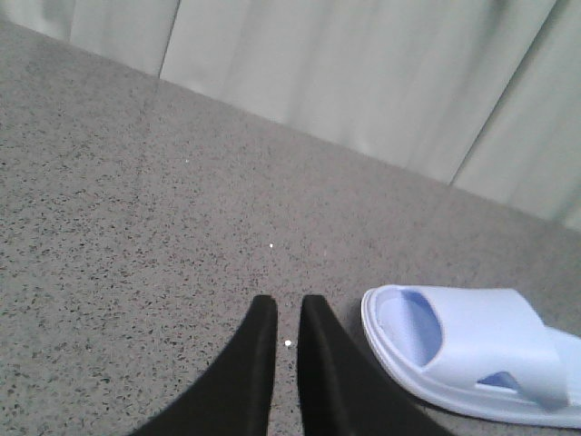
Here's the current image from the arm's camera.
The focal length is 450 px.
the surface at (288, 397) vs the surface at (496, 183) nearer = surface at (288, 397)
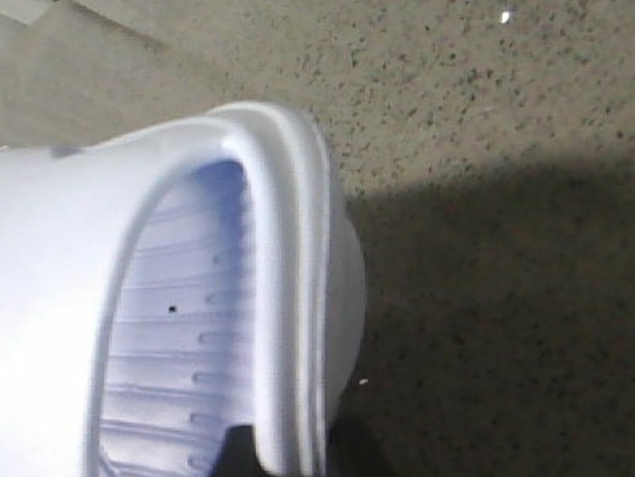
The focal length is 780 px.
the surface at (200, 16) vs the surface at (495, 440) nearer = surface at (495, 440)
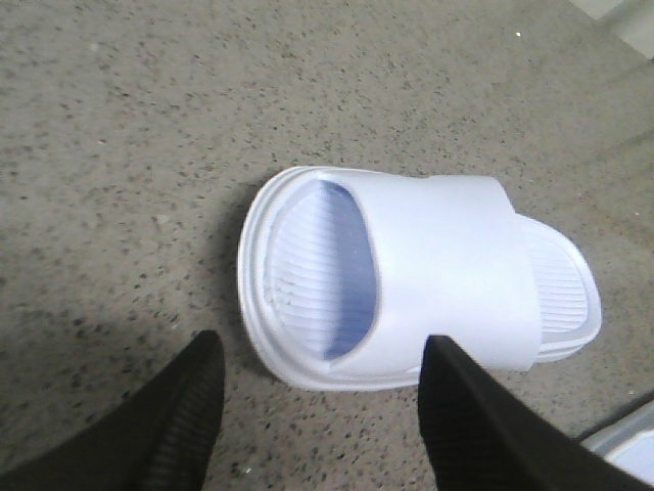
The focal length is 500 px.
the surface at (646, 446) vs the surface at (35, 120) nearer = surface at (35, 120)
